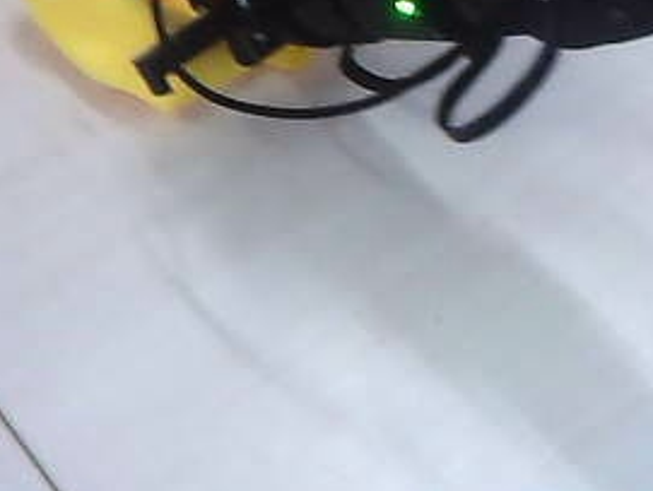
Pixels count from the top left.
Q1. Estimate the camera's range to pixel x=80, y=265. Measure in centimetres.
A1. 49.0

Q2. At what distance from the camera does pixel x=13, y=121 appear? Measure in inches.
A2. 20.9

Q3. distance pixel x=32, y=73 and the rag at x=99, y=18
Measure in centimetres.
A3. 4.7

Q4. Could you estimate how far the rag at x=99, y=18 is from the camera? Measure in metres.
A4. 0.527

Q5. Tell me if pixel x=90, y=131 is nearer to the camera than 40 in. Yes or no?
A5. yes

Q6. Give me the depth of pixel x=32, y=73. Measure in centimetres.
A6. 54.9

